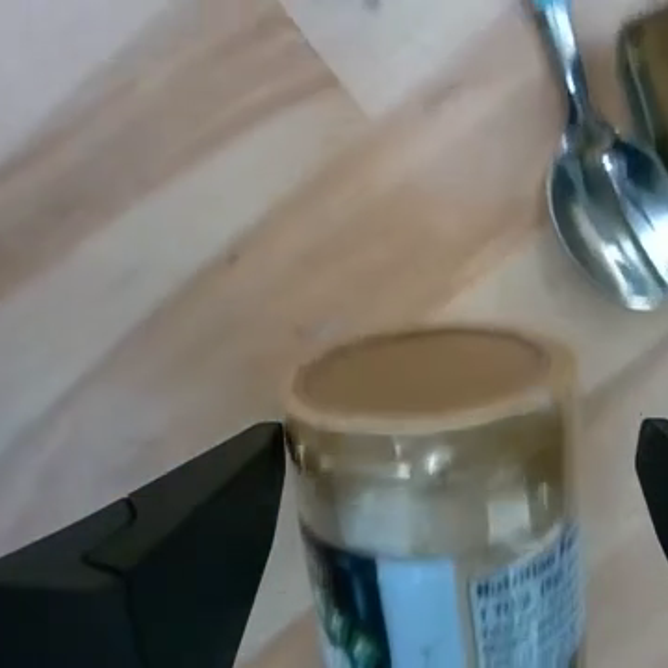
The gold lid @ (433, 485) is roughly 50mm across.
In camera coordinates, the gold lid @ (433, 485) has a depth of 94mm.
